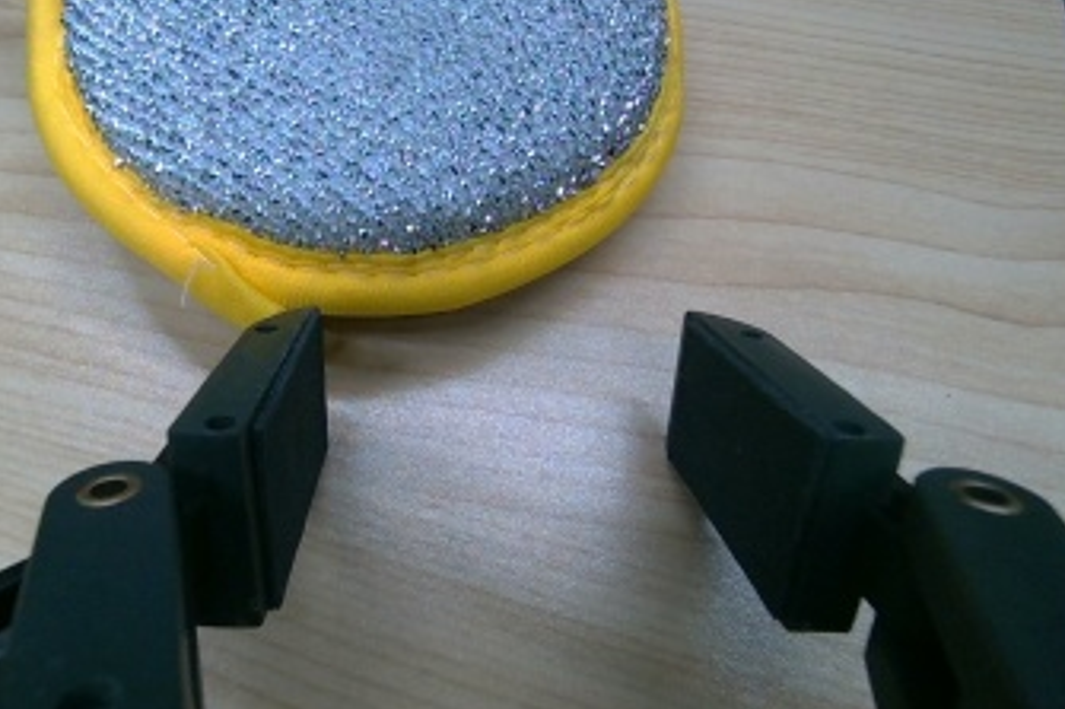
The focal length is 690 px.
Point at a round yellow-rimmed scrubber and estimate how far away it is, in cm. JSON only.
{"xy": [357, 135], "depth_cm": 11.0}
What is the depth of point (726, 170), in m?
0.139
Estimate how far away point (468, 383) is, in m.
0.117
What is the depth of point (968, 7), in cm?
16.4
